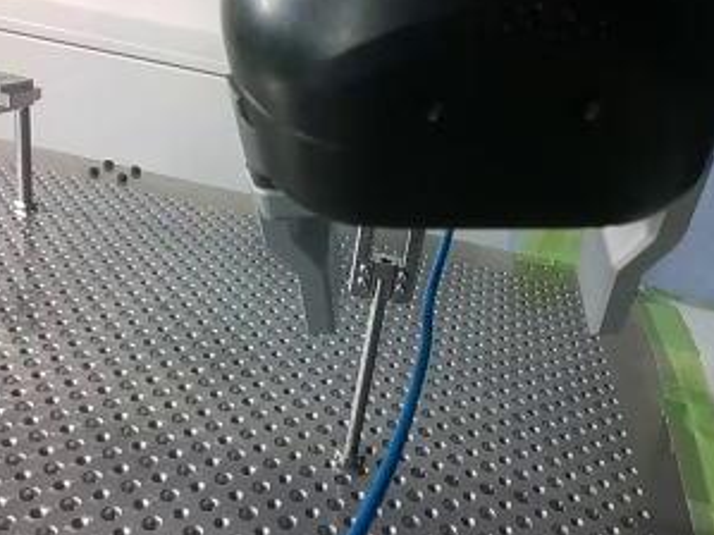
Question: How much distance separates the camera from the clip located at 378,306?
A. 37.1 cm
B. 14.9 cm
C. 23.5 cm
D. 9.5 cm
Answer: A

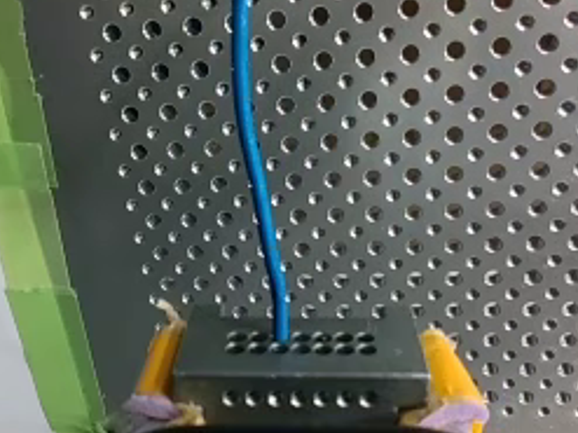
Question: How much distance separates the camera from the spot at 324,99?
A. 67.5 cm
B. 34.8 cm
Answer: B

